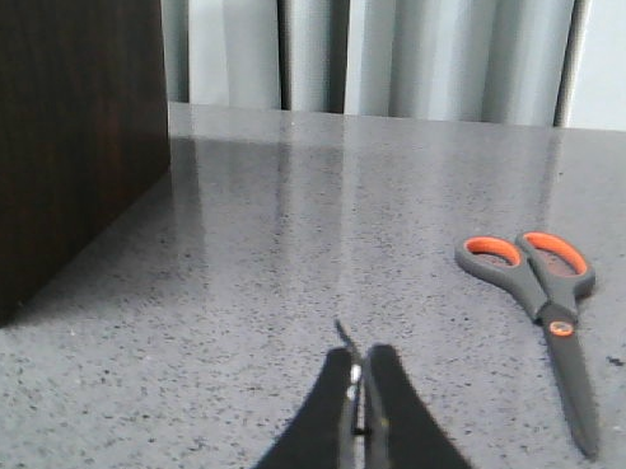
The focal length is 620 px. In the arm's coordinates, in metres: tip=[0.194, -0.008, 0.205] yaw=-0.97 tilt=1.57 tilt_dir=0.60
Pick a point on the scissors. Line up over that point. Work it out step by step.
Scissors: pixel (541, 309)
Spot straight below the gripper: below the image
Error right in the image ~ 0.091 m
Error up in the image ~ 0.185 m
Image right, in the arm's axes = (cos(yaw), sin(yaw)) = (cos(-0.97), sin(-0.97)) = (0.565, -0.825)
Image up, in the arm's axes = (-sin(yaw), cos(yaw)) = (0.825, 0.565)
Move = error right * image right + error up * image up = 0.091 * (0.565, -0.825) + 0.185 * (0.825, 0.565) = (0.204, 0.029) m
Goal = tip + move = (0.194, -0.008) + (0.204, 0.029) = (0.398, 0.021) m
Length of the move = sqrt(0.204**2 + 0.029**2) = 0.206 m
Lined up already (within 0.02 m)? 0.206 >= 0.02, so no
